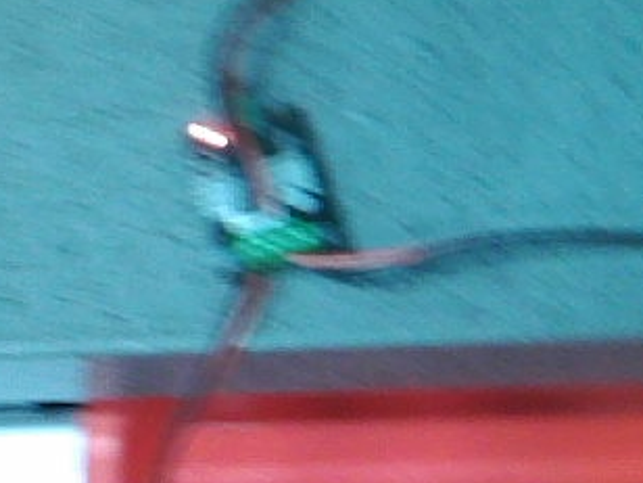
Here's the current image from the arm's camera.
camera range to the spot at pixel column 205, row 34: 31 cm
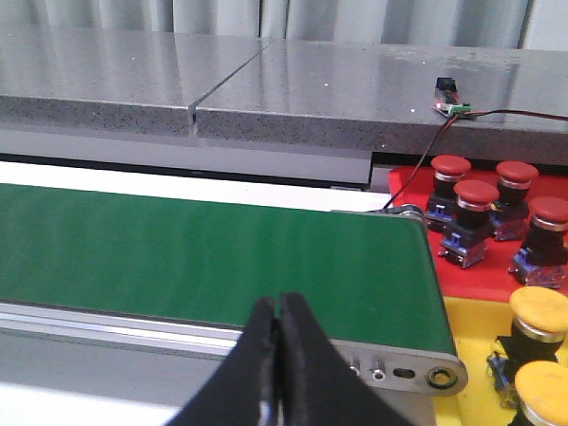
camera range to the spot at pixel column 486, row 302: 36 cm
